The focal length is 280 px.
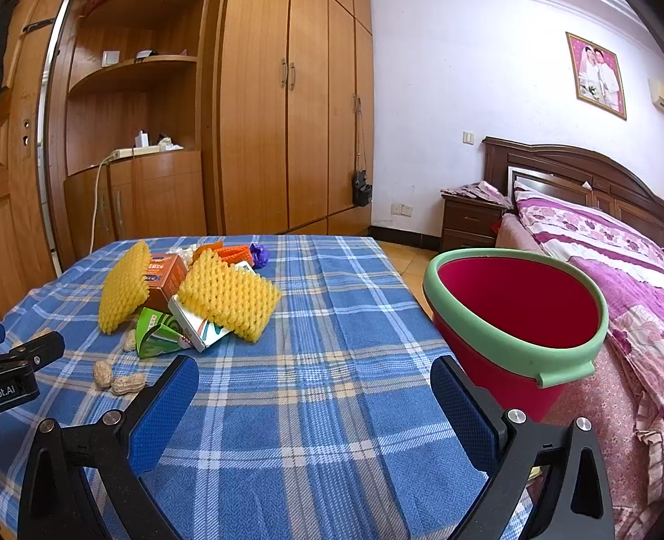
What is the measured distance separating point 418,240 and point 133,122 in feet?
7.035

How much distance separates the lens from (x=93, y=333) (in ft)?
0.644

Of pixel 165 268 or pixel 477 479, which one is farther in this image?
pixel 165 268

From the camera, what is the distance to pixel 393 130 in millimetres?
2011

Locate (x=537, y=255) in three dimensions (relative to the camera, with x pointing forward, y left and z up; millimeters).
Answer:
(329, -309, 25)

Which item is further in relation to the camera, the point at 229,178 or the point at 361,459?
the point at 229,178

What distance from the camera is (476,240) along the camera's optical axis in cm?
168.8

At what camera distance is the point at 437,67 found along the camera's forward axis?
64.55 inches

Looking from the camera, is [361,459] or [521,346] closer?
[361,459]

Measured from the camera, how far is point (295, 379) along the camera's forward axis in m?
0.180

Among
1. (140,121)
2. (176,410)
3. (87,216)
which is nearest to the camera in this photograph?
(176,410)

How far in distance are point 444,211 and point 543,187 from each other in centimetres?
82.7

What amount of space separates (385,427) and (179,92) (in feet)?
3.932

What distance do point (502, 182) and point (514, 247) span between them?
94.1 centimetres

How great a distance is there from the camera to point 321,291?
309 mm

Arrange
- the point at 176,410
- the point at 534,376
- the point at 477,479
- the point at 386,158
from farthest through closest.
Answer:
the point at 386,158, the point at 534,376, the point at 477,479, the point at 176,410

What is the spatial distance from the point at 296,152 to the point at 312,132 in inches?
7.13

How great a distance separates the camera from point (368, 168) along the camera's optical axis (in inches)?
82.04

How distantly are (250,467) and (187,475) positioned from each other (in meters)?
0.036

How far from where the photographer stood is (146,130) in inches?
37.29

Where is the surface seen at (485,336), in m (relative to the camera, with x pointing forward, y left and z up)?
(0.199, -0.128, -0.054)

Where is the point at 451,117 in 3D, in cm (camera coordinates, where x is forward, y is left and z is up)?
(176.1, -94.4, 118.3)

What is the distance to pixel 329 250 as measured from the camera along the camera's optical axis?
1.446 ft
